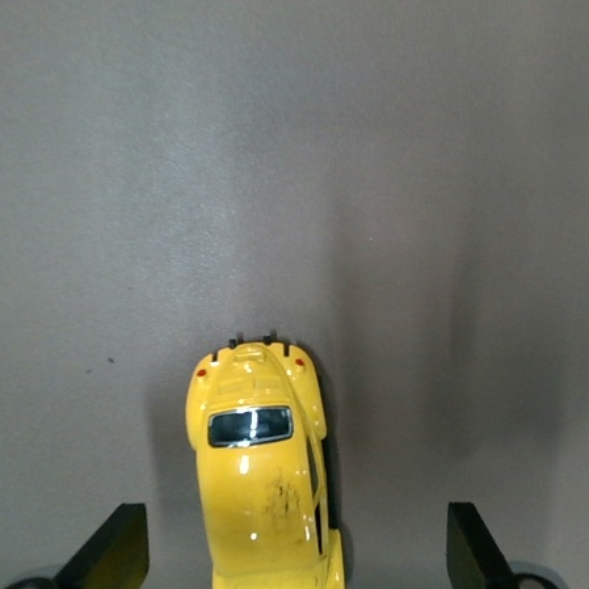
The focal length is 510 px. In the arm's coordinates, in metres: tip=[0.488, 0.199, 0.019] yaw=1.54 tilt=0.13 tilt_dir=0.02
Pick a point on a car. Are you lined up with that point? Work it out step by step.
Car: at (257, 472)
Going straight down, the gripper lands at: (298, 512)
Offset right in the image ≈ -0.010 m
Offset up in the image ≈ 0.024 m
Image right, in the arm's axes = (cos(yaw), sin(yaw)) = (cos(1.54), sin(1.54)) = (0.031, 1.000)
Image up, in the arm's axes = (-sin(yaw), cos(yaw)) = (-1.000, 0.031)
Move = offset right · image right + offset up · image up = -0.010 · (0.031, 1.000) + 0.024 · (-1.000, 0.031) = (-0.024, -0.009) m
Goal = tip + move = (0.488, 0.199) + (-0.024, -0.009) = (0.464, 0.190) m
Distance to move = √((-0.024)² + (-0.009)²) = 0.026 m
Lined up (within 0.02 m)? 0.026 ≥ 0.02, so no
